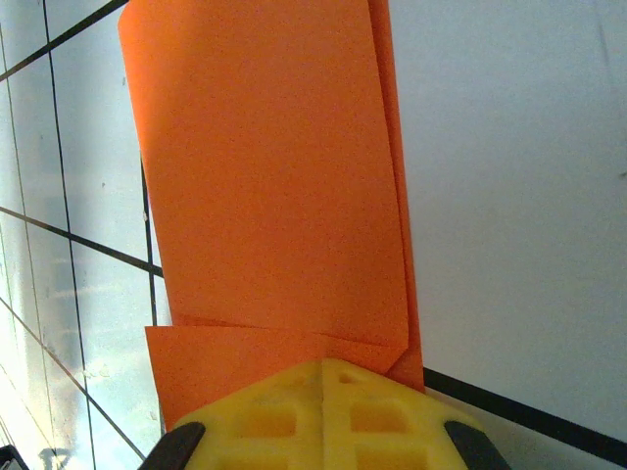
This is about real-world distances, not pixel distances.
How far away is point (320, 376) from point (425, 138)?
0.052 metres

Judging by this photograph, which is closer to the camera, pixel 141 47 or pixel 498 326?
pixel 498 326

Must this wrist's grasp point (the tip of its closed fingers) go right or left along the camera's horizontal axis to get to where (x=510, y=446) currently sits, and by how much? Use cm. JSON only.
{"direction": "right", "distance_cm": 3.3}

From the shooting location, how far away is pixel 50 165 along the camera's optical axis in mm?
225

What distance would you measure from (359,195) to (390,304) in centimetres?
2.3

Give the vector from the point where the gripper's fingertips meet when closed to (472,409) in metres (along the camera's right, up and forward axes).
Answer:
(0.028, 0.003, -0.022)

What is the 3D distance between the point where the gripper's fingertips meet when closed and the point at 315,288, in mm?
23

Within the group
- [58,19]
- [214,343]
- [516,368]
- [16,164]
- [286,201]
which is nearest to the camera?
[516,368]

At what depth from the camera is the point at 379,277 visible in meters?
0.081

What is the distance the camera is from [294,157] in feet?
0.302

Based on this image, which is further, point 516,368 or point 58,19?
point 58,19

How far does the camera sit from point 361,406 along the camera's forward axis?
70mm

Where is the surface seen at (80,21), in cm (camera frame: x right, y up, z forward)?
(-10.2, 9.6, 16.8)

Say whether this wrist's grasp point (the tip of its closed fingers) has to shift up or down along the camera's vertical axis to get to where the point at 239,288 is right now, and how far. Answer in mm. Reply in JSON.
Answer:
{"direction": "up", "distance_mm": 20}

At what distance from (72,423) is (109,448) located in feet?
0.241

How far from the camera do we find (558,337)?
0.060 meters

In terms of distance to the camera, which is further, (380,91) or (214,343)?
(214,343)

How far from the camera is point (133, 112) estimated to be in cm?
14.2

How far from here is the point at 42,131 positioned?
22.6 cm

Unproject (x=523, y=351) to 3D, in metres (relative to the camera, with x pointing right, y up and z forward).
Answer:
(0.035, -0.019, 0.064)

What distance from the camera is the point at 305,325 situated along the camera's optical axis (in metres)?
0.098

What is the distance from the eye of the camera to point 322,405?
69 millimetres

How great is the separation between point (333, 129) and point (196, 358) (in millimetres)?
88

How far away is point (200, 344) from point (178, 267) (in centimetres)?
2.8

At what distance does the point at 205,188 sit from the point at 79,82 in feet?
0.368

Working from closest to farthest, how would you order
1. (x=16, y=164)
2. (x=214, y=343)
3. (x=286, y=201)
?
(x=286, y=201) → (x=214, y=343) → (x=16, y=164)

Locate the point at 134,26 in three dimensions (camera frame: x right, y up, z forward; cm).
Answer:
(-6.2, 7.4, 13.3)
